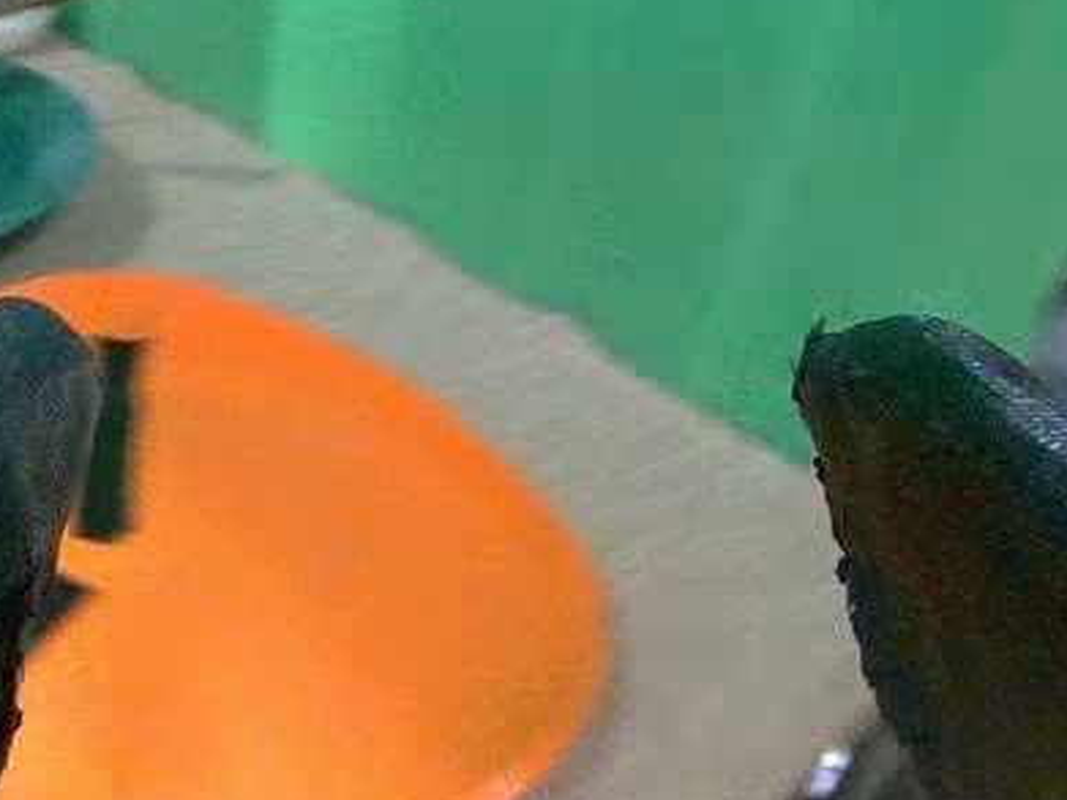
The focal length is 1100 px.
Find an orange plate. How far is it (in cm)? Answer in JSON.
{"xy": [230, 719], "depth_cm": 24.1}
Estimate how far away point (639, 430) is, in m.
0.362
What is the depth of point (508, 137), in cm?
40.9
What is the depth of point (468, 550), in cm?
29.0
